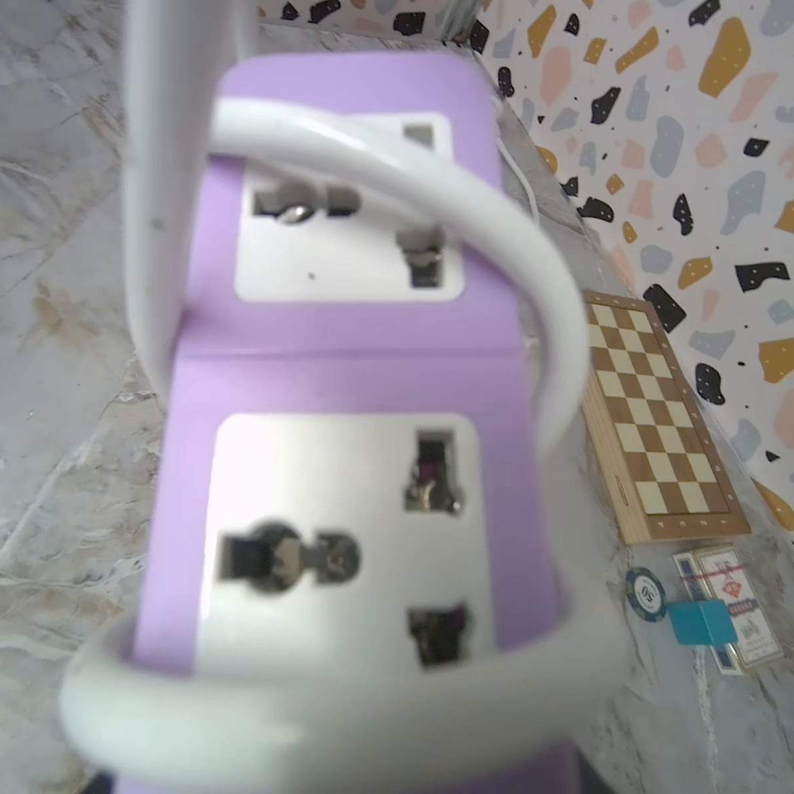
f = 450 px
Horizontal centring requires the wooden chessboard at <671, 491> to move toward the left.
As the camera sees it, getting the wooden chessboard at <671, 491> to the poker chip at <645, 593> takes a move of 3.5 cm left, 7.7 cm down and 1.7 cm back.
